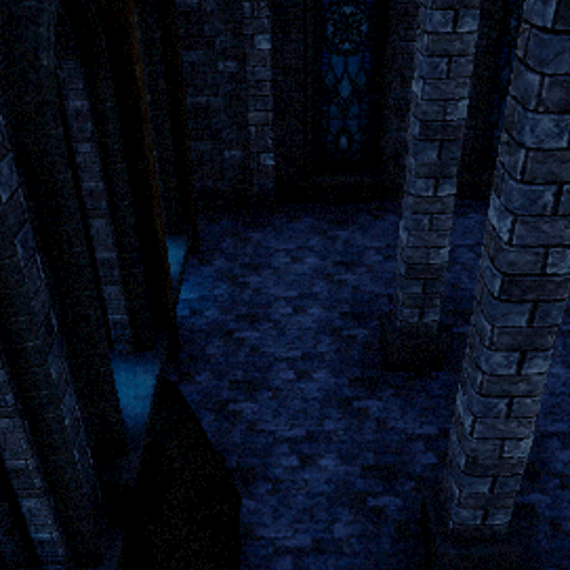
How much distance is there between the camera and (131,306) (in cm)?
761

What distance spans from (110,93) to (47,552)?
410cm

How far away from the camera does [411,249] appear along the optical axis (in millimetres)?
7682

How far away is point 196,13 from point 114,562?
8.60 m

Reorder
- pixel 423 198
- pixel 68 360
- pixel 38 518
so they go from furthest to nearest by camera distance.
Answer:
pixel 423 198 > pixel 68 360 > pixel 38 518

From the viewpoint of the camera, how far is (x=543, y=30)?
12.1 ft

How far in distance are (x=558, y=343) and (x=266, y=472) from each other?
445 cm

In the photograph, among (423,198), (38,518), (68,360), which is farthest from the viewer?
(423,198)

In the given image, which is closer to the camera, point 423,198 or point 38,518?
point 38,518

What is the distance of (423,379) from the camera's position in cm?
839

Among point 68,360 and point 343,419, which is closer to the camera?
point 68,360

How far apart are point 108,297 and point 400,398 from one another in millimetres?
3636

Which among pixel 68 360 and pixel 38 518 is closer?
pixel 38 518

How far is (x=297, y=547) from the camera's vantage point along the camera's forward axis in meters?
6.25

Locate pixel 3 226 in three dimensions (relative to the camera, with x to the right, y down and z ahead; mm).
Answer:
(-1592, -315, 3807)

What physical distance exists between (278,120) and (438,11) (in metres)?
5.86

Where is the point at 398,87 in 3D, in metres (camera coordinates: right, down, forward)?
(1.92, -3.31, 11.83)

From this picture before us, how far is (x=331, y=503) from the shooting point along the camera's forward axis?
671 cm

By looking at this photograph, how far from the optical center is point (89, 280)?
17.9ft

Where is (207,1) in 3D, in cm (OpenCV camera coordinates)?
(-123, -438, 1090)

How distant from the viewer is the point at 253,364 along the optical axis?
870cm

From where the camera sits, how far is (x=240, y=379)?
8449 mm

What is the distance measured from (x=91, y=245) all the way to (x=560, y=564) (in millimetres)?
5613
